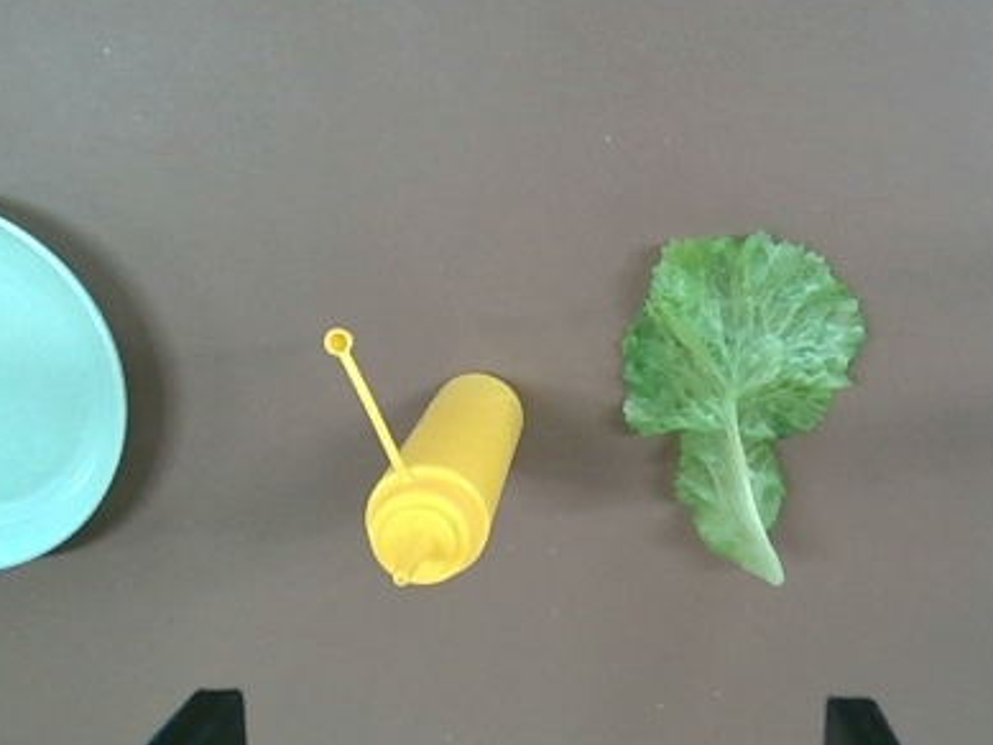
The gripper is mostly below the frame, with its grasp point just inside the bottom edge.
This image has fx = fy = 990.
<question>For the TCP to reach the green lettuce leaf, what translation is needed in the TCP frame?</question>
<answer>3in to the right, 1in up, 13in forward.</answer>
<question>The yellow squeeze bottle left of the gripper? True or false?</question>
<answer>True.</answer>
